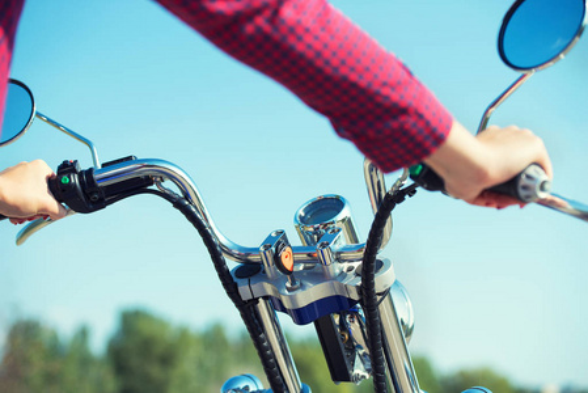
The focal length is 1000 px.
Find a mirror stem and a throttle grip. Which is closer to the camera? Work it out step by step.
Mirror stem: pixel (75, 136), depth ~ 129.6 cm
Throttle grip: pixel (511, 187), depth ~ 93.3 cm
Compare the depths: 93.3 < 129.6
Closer: throttle grip
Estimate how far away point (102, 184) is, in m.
1.211
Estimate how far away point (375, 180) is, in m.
1.115
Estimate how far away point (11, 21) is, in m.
0.885
